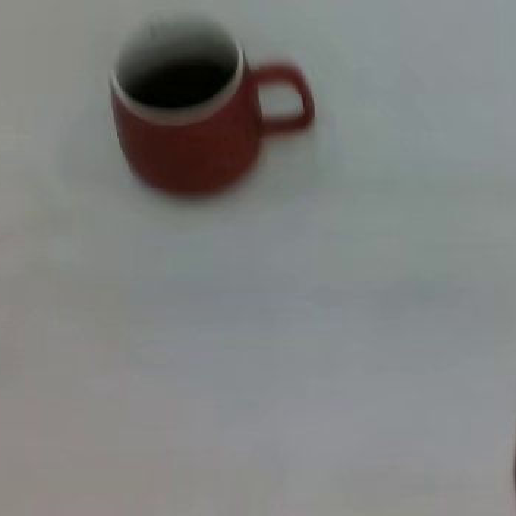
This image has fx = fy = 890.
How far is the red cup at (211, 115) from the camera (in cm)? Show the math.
Physical size: about 11.2 cm
Endpoints: (146, 31), (251, 167)
Apparent size = sqrt((251 - 146)^2 + (167 - 31)^2) = 172 px
Distance from the camera = focal length * physical size / apparent size = 890 * 11.2 / 172 = 58.0 cm
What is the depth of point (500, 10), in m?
0.699
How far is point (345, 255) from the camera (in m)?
0.579
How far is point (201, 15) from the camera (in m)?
0.690
